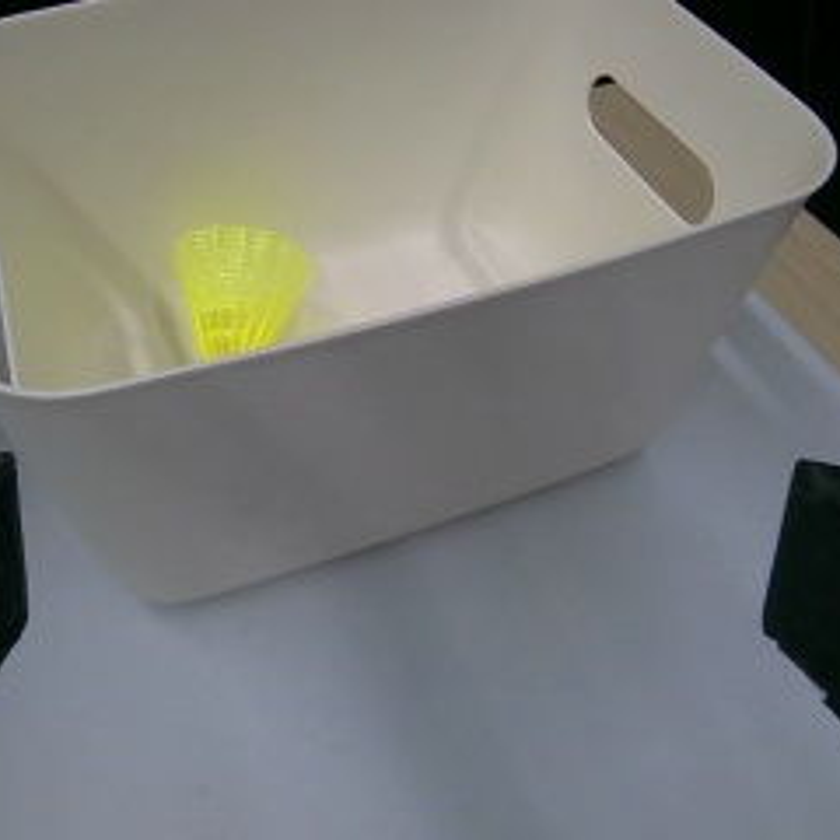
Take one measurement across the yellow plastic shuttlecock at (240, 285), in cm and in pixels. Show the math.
Actual size ≈ 6.1 cm
Opposite edges: (187, 299), (309, 268)
Size in pixels = √((309 − 187)² + (299 − 268)²) = 126 px
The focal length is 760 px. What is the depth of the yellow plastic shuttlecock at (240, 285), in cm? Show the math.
Distance from the camera = focal length × actual size ÷ size in pixels = 760 × 6.1 ÷ 126 = 36.8 cm
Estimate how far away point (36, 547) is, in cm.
31.2
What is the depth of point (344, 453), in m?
0.230
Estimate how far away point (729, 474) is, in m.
0.327
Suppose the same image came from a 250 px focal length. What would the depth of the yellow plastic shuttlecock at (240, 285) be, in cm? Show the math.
Distance from the camera = focal length × actual size ÷ size in pixels = 250 × 6.1 ÷ 126 = 12.1 cm
